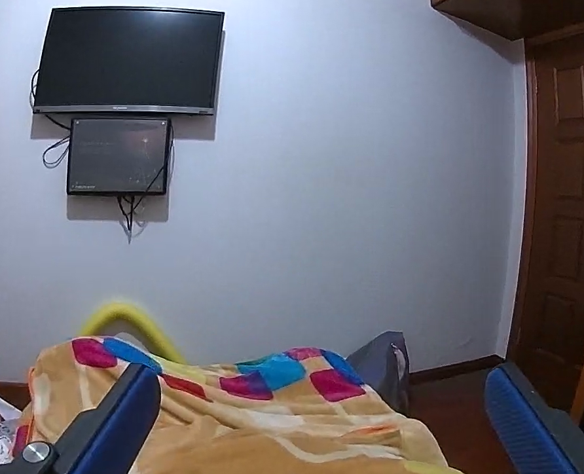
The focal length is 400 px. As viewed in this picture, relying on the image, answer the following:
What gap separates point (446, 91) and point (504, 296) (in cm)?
123.6

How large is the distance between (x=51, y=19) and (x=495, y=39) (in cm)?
230.3

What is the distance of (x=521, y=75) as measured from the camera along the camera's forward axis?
1.982 m

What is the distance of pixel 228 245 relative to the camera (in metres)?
1.613

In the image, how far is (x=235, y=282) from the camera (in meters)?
1.639

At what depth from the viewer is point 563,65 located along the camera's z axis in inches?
66.31

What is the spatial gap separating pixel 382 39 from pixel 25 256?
1.839m

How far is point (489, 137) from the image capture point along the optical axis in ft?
6.561

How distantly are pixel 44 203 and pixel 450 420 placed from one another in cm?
198.0

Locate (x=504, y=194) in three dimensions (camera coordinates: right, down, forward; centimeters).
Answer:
(121.1, -25.8, 207.5)

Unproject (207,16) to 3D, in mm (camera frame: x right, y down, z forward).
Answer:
(-351, -881, 1414)

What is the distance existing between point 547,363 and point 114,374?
2.087m

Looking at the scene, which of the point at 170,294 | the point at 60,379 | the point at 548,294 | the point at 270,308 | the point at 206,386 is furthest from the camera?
the point at 548,294

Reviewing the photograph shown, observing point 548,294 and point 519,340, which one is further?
point 519,340

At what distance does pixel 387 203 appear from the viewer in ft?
5.990

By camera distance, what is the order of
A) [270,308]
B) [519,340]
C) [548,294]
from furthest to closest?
[519,340], [548,294], [270,308]

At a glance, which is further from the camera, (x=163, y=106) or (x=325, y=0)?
(x=325, y=0)

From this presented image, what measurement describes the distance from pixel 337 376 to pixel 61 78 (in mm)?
1404

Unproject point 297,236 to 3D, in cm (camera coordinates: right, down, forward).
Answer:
(2.3, -0.2, 170.4)

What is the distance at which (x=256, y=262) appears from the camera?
1.659 m

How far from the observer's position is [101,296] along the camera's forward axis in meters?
1.467

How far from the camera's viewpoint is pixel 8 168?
1.294 meters

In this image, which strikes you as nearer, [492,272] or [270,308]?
[270,308]
